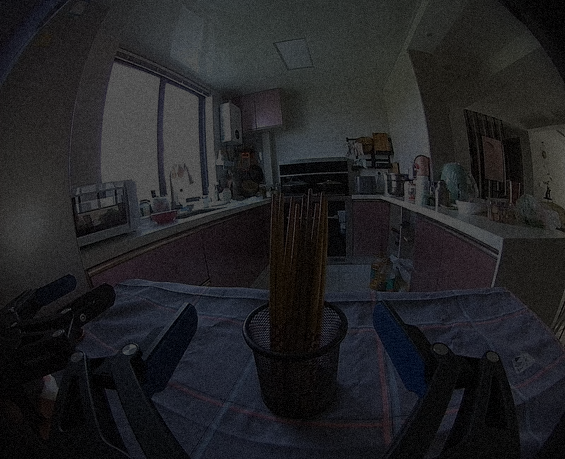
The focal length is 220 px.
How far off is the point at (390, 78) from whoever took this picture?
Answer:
Approximately 179 centimeters
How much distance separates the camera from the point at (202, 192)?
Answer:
Approximately 238 centimeters
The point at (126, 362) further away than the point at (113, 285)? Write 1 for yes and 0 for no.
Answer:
0
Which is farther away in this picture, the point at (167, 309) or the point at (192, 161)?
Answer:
The point at (192, 161)
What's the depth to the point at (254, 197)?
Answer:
Approximately 245 centimeters
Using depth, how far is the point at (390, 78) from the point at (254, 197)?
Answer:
Approximately 225 centimeters
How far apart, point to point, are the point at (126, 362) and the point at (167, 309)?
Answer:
Approximately 37 centimeters
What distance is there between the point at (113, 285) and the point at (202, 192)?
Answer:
Approximately 197 centimeters
